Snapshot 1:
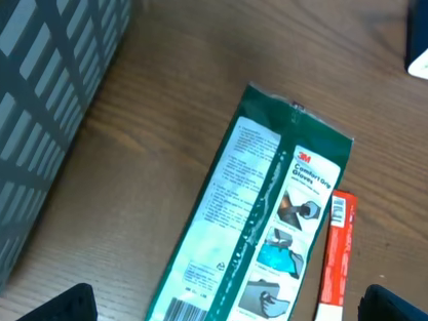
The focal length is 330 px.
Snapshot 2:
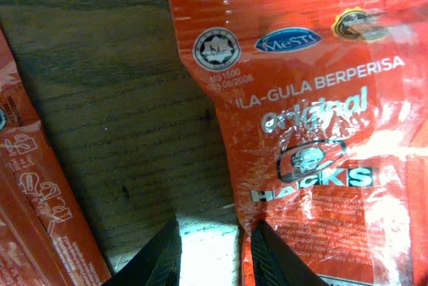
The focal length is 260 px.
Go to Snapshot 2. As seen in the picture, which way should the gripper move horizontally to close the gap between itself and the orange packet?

left

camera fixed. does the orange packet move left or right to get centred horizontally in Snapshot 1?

left

